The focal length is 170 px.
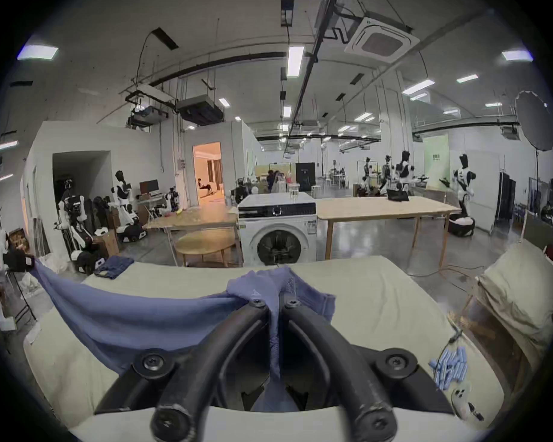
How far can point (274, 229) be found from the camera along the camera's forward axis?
4.131 feet

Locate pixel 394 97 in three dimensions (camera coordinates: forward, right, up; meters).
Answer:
(4.191, 4.359, 4.514)

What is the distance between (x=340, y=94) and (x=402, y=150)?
4625 mm

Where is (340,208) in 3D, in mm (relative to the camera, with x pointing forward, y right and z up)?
(1413, 557, 110)

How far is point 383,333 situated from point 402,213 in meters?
1.139

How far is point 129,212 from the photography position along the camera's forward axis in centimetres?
277.0

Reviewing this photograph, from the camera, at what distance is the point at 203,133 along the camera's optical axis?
5.452 m

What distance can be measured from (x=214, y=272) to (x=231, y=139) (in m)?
5.814

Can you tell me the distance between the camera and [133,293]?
628 millimetres

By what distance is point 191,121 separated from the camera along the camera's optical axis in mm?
4606

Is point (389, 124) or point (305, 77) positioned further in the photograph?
point (389, 124)

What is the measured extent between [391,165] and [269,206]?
15.410 ft

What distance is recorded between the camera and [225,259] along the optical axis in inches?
61.87

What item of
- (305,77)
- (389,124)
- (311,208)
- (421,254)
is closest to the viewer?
(311,208)

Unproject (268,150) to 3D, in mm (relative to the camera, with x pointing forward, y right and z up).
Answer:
(7623, -391, 3355)

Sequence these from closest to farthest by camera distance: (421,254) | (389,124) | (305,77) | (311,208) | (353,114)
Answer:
1. (311,208)
2. (421,254)
3. (305,77)
4. (389,124)
5. (353,114)

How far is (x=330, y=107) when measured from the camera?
24.019 ft

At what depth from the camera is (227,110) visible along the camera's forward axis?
23.277ft

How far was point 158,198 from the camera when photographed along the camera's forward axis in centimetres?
401.2

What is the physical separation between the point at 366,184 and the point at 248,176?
449.1 centimetres

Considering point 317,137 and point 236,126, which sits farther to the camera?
point 317,137

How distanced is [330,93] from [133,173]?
9.104m

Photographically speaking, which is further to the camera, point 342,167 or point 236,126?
point 342,167
